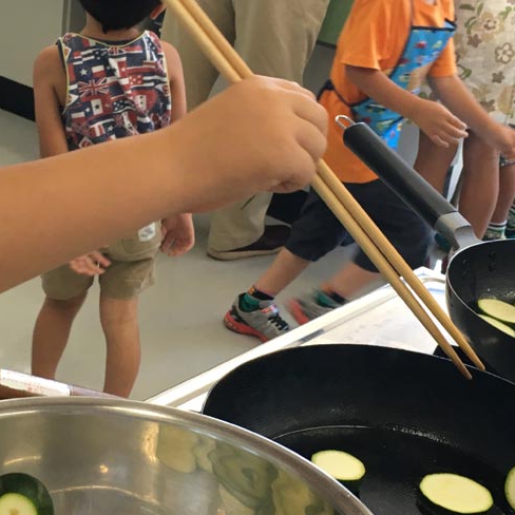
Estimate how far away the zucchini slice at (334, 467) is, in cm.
83.7
